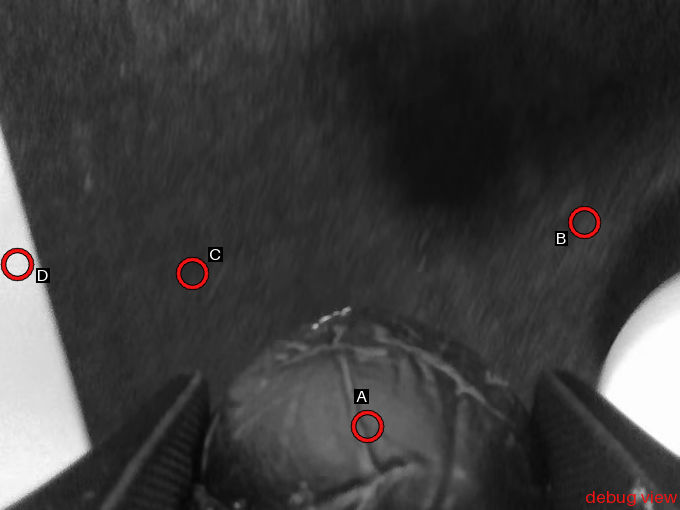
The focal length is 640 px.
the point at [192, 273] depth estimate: 28.5 cm
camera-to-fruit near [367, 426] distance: 9.0 cm
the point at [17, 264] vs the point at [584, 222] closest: The point at [584, 222]
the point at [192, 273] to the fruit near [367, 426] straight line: 20.7 cm
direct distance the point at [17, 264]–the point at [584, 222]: 26.3 cm
